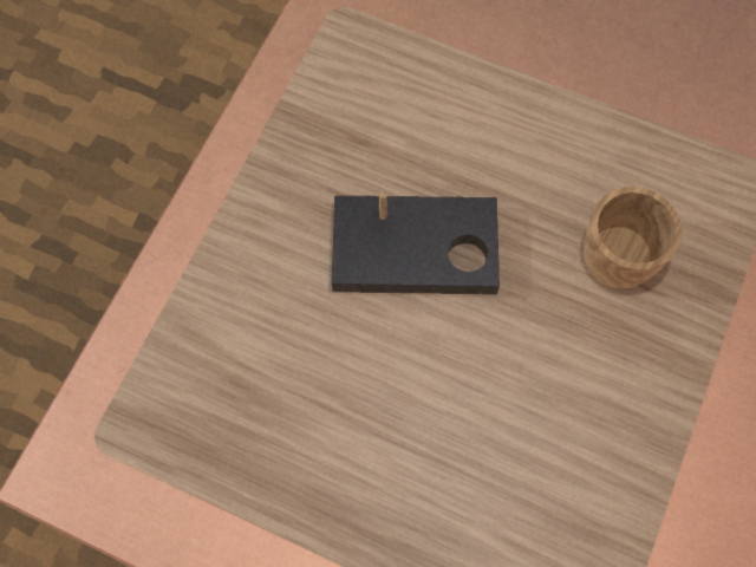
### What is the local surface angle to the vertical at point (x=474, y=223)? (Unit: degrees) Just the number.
90

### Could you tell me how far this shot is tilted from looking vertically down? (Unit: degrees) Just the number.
21

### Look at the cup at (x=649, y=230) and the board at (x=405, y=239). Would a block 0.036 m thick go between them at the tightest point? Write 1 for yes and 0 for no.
1

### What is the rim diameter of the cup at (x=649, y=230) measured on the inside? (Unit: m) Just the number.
0.054

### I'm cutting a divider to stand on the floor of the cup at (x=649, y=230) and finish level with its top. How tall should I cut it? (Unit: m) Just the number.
0.049

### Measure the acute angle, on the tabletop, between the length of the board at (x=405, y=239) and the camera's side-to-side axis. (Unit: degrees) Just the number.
1

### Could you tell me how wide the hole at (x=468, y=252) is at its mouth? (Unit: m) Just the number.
0.029

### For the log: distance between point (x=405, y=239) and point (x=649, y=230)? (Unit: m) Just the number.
0.179

